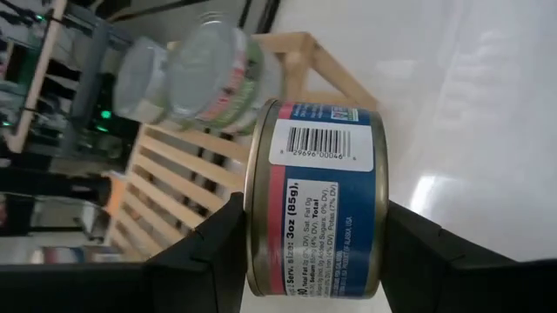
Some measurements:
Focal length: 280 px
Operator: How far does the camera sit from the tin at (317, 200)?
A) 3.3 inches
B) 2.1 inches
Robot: A
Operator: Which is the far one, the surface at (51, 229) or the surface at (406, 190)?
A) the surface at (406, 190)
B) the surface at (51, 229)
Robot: B
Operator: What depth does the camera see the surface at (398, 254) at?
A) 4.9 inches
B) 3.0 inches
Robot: B
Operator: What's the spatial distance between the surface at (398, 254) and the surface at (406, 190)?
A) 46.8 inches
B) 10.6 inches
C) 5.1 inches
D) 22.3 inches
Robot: B
